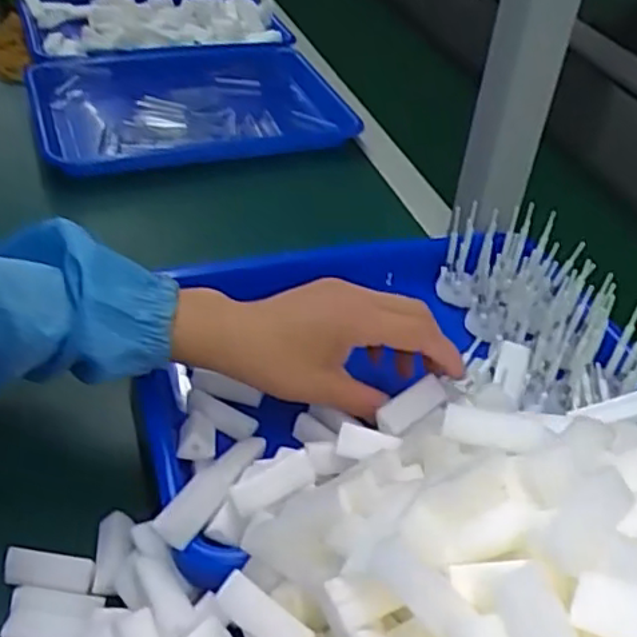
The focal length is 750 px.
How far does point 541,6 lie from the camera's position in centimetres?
56.1

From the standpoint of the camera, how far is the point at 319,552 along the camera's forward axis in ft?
1.05

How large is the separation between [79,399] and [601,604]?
352 mm

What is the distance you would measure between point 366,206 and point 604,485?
1.646 feet

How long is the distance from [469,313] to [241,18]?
0.65 meters

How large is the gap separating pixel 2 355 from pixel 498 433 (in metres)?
0.27

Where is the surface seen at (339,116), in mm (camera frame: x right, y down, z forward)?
(23, -218, 822)

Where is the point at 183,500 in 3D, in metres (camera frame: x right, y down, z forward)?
(-0.070, 0.095, 0.391)

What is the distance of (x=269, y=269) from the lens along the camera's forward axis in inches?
22.57

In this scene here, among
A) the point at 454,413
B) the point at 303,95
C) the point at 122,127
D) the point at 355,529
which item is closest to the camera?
the point at 355,529

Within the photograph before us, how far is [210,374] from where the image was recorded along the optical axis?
0.47 metres

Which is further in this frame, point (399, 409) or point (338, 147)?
point (338, 147)

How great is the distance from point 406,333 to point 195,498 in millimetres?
149

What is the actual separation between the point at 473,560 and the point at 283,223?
0.54 metres

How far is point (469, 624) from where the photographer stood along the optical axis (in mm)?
269

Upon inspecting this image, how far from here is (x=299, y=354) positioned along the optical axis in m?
0.44

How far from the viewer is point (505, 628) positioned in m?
0.27

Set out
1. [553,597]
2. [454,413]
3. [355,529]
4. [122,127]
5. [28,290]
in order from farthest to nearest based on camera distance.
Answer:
[122,127]
[28,290]
[454,413]
[355,529]
[553,597]

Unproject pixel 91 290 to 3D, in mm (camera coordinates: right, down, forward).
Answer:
(-119, -15, 394)

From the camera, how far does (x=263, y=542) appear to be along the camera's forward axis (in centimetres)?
34.8

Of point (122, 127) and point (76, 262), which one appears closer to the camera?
point (76, 262)

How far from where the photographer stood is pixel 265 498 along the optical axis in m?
0.37

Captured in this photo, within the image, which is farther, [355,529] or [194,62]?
[194,62]
